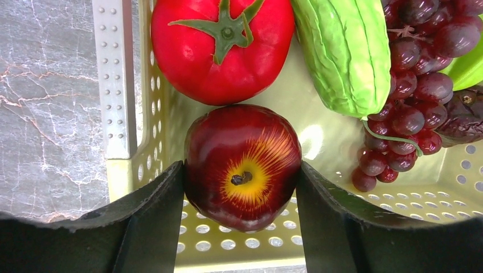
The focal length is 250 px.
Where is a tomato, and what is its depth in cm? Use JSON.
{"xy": [220, 74], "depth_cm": 12.8}
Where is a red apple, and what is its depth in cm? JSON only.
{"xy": [244, 150], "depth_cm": 11.6}
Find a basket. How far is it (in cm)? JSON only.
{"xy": [435, 193], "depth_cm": 22.7}
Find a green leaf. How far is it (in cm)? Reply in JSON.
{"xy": [463, 70], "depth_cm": 17.8}
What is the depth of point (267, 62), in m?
0.131
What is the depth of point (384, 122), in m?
0.183
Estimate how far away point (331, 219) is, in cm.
8.6
